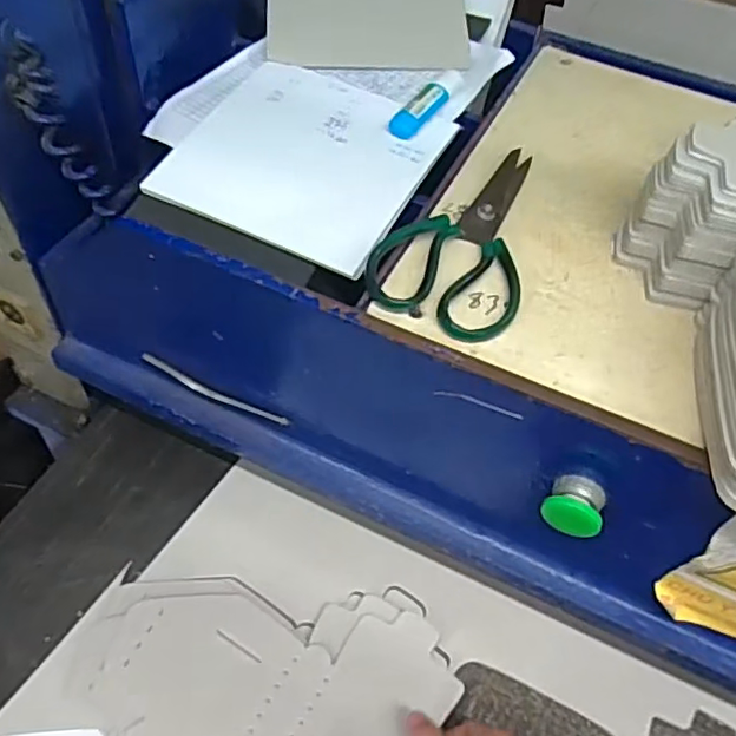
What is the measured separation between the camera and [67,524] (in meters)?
0.667

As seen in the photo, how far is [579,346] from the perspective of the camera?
455 mm

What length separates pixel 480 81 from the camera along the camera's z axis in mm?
626

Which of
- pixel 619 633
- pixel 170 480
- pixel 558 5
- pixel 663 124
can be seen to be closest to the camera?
pixel 619 633

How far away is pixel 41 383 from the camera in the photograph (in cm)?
78.3

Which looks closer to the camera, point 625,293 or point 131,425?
point 625,293

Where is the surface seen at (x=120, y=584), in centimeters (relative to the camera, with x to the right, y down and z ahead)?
(-22.5, 19.7, 62.5)

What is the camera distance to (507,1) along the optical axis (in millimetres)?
680

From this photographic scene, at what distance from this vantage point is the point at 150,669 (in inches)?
22.12

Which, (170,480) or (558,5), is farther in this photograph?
(558,5)

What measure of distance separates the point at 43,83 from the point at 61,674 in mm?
475

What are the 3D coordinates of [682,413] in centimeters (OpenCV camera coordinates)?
(19.4, 2.8, 42.4)

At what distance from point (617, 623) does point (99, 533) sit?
18.54 inches

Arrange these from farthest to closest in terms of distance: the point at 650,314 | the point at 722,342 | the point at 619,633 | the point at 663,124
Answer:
1. the point at 663,124
2. the point at 619,633
3. the point at 650,314
4. the point at 722,342

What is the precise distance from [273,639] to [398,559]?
13.7cm

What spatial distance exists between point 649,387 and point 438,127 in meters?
0.293

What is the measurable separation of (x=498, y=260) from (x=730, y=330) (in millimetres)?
156

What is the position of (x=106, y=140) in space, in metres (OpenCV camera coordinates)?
(-0.230, -0.200, 0.605)

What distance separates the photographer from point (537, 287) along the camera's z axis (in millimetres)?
485

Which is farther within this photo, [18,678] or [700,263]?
[18,678]

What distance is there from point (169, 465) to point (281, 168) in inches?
12.97

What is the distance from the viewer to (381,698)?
0.566 metres

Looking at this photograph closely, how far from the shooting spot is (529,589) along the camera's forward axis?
0.556 m
